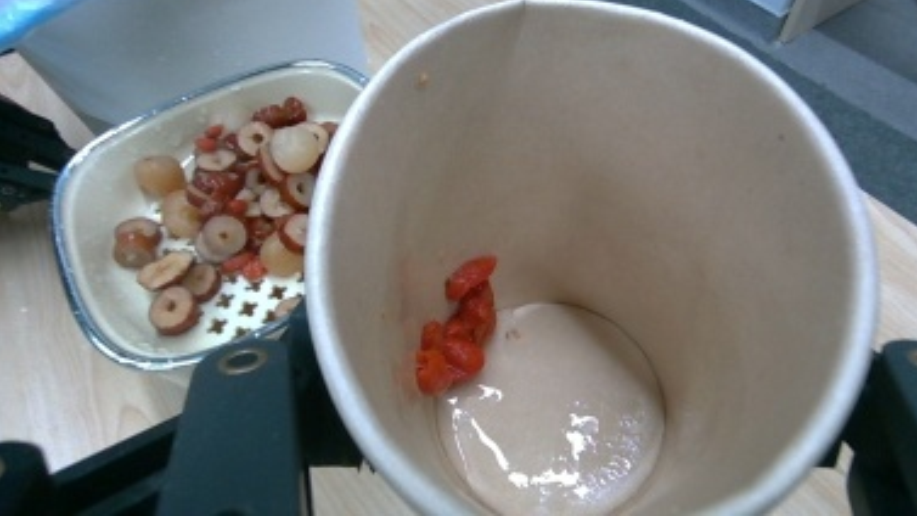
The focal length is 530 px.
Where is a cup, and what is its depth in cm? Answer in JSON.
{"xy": [604, 176], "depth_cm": 13.8}
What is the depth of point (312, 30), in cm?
33.6
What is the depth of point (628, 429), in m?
0.15
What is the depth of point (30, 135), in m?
0.32
